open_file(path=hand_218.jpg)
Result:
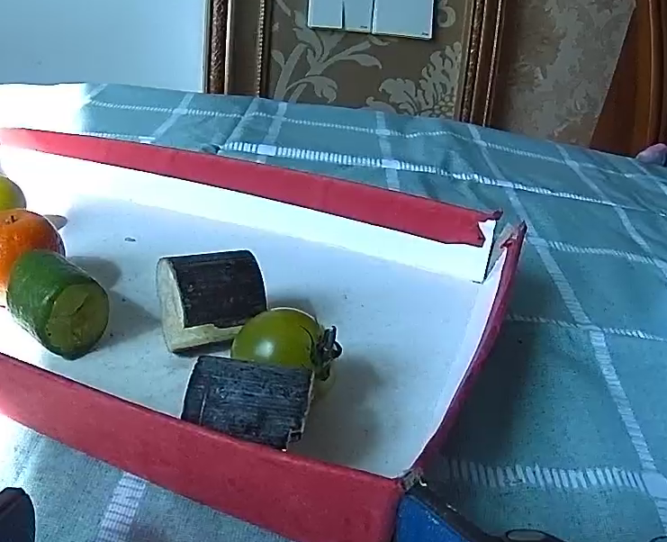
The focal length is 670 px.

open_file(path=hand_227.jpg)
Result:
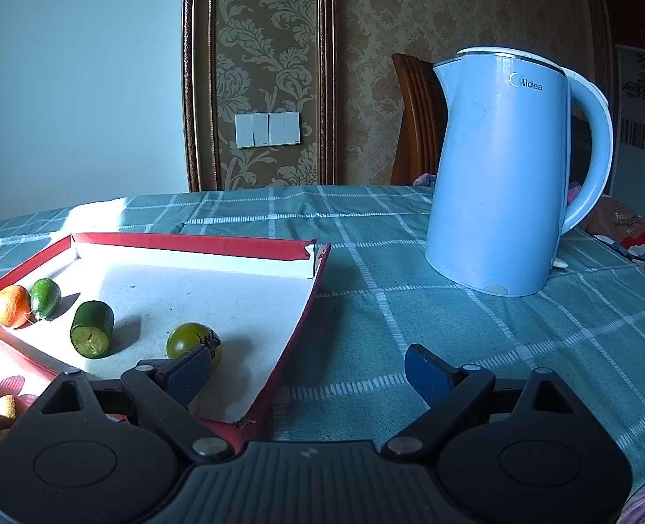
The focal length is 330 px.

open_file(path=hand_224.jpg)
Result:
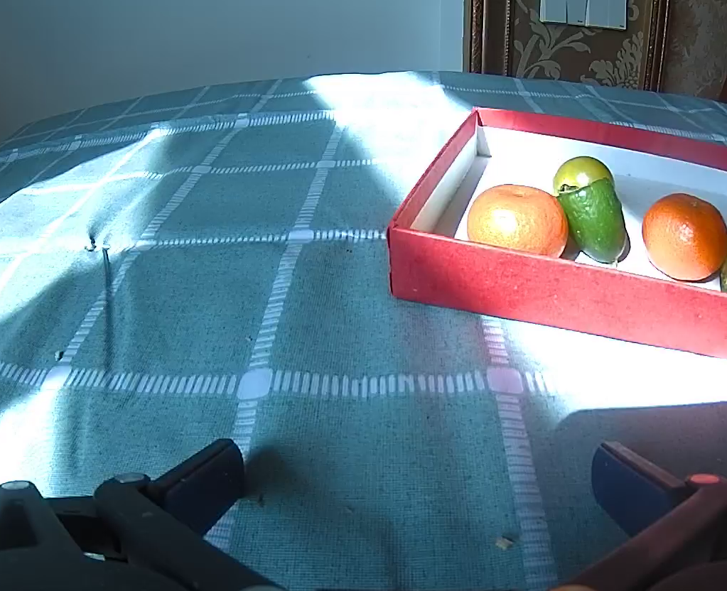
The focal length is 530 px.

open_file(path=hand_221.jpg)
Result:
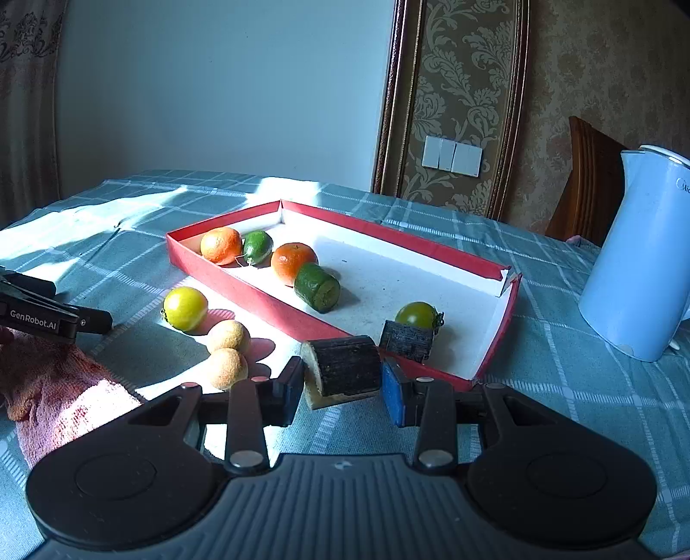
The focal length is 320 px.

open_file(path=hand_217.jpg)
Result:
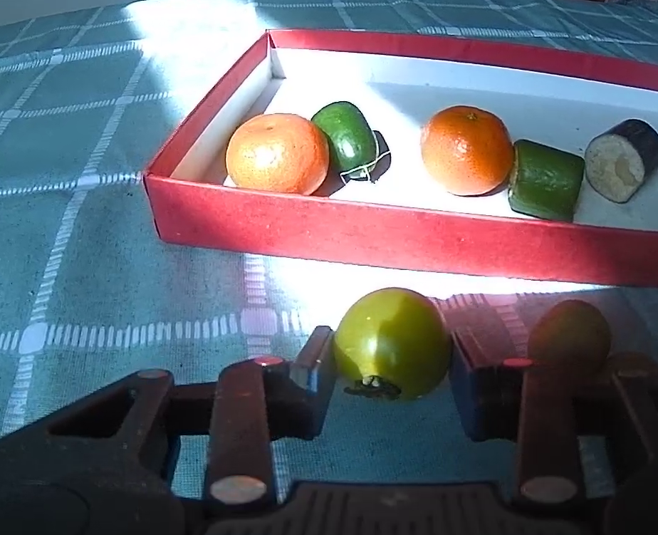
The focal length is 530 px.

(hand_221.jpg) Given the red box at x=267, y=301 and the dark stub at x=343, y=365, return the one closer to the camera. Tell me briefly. The dark stub is in front.
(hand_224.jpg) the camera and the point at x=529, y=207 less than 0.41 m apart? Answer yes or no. Yes
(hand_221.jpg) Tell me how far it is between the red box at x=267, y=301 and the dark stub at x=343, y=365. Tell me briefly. Close to 0.118 m.
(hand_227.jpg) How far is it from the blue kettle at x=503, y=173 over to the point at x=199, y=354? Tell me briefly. Estimated: 0.277 m.
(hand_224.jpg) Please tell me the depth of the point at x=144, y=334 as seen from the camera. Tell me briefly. Roughly 0.216 m from the viewpoint.
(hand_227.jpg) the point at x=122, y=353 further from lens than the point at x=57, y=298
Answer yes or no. No
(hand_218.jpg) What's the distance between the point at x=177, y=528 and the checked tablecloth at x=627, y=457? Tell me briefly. It comes to 0.164 m.
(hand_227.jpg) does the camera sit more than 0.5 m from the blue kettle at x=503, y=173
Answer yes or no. No
